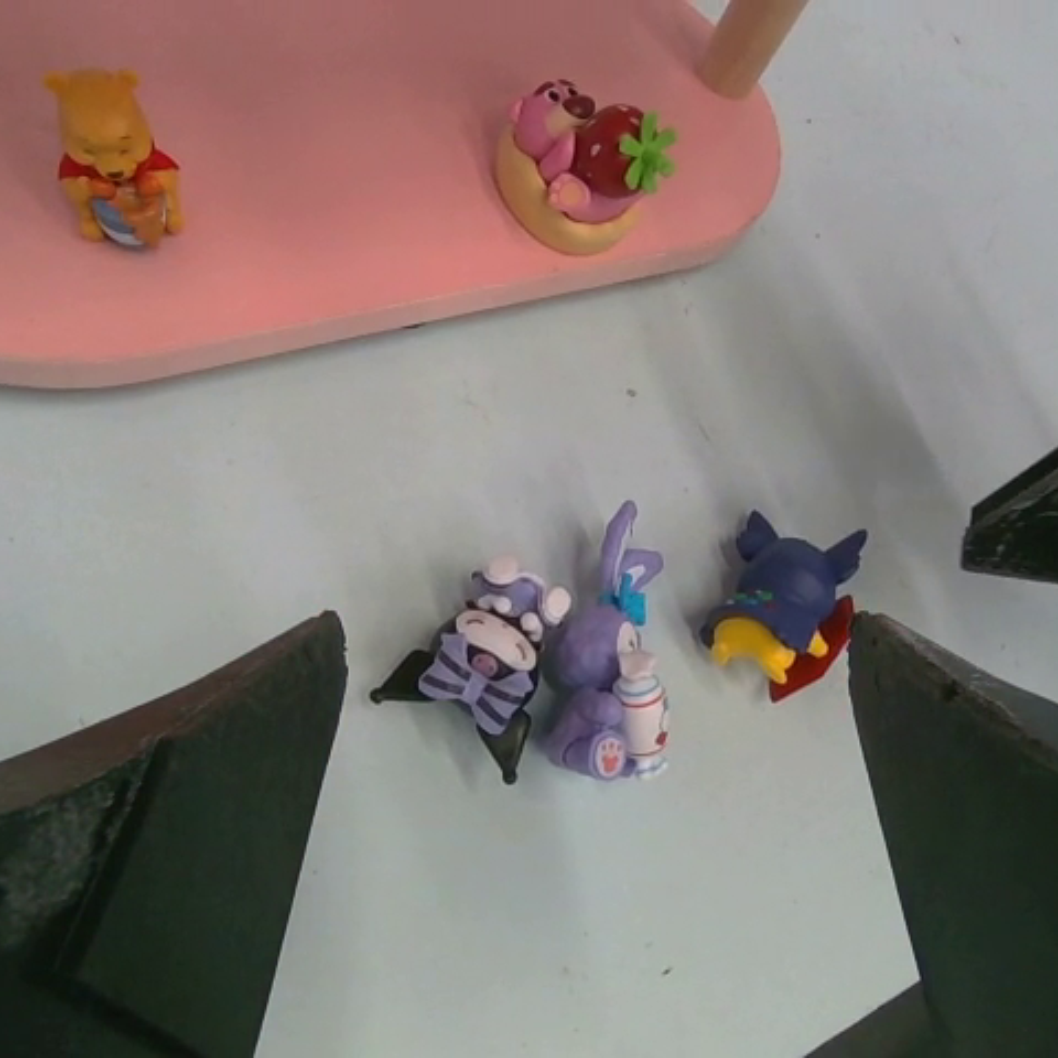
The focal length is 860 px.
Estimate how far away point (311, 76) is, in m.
0.318
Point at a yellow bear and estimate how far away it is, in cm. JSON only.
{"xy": [117, 177], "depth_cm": 24.6}
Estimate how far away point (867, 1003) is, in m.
0.297
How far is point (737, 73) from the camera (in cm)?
40.0
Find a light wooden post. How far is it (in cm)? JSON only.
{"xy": [739, 67], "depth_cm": 39.7}
